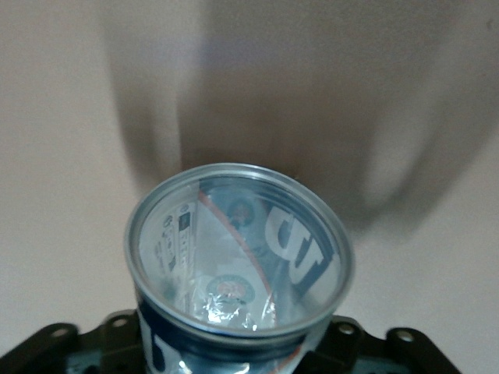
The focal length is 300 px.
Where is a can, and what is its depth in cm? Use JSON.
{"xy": [239, 257], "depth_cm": 14.4}
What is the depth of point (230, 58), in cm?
10.5
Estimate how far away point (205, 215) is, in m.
0.133
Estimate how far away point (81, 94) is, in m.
0.122
